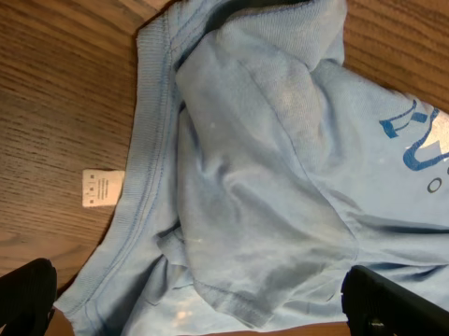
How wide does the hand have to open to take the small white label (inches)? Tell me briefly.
Looks like 0.9 inches.
